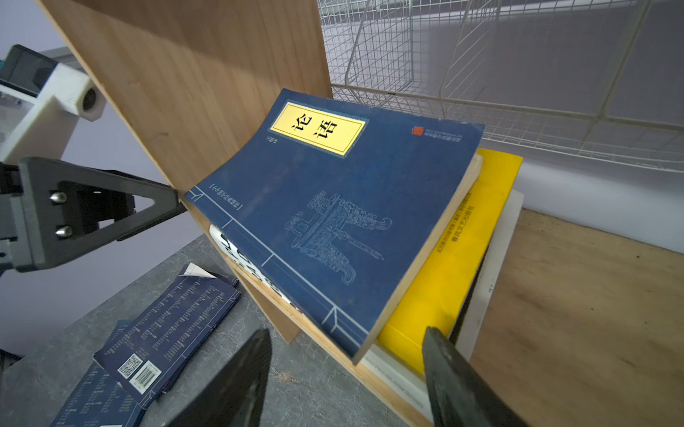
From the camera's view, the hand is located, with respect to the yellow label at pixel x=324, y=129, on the right.
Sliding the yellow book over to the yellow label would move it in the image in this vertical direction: up.
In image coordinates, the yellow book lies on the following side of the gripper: right.
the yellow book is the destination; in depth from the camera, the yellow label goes closer
